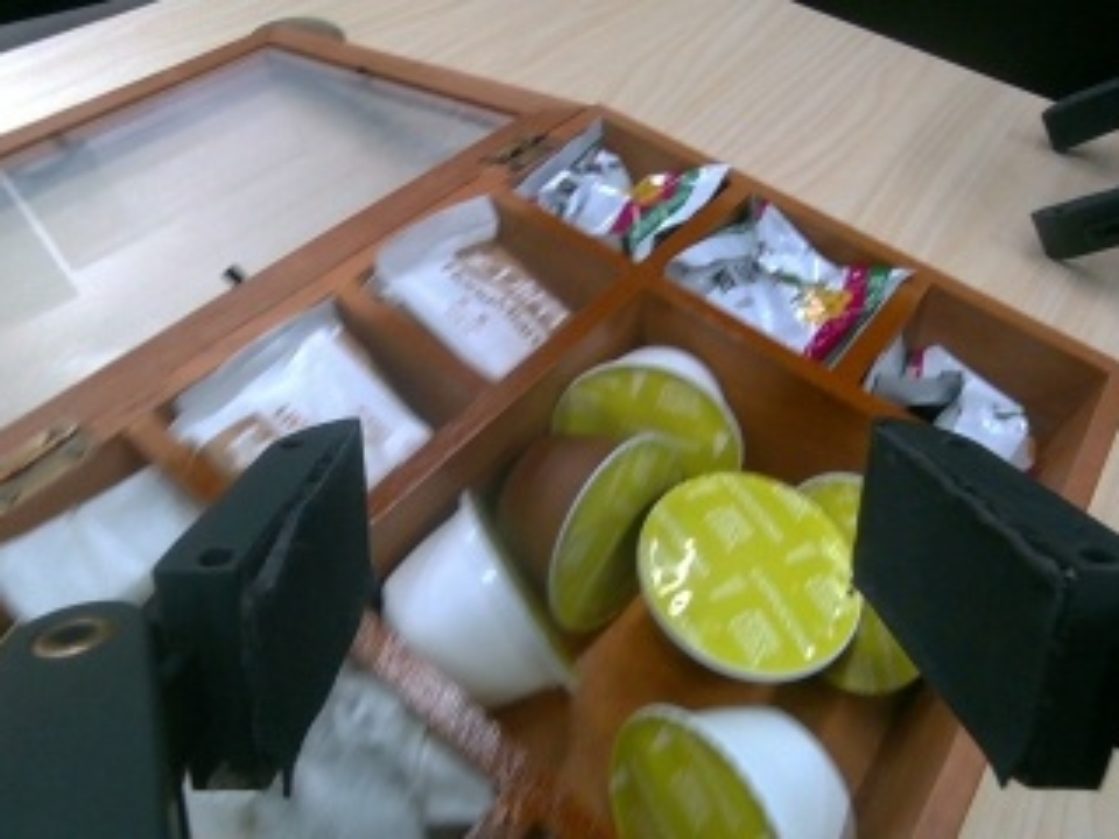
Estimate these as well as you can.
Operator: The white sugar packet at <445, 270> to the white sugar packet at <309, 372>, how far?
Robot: Around 5.2 centimeters, point to point.
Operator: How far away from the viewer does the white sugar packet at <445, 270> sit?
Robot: 22.7 centimeters or so.
